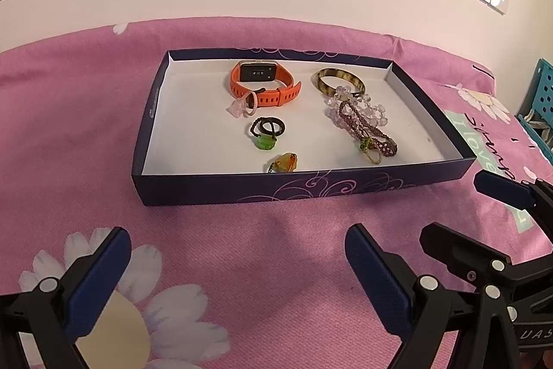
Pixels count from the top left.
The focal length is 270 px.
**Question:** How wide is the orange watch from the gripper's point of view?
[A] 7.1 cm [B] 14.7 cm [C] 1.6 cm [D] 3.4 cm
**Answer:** [A] 7.1 cm

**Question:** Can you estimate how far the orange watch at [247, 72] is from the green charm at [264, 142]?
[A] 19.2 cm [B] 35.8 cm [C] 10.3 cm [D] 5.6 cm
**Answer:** [C] 10.3 cm

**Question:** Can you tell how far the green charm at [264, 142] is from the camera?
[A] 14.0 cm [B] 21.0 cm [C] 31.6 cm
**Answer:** [B] 21.0 cm

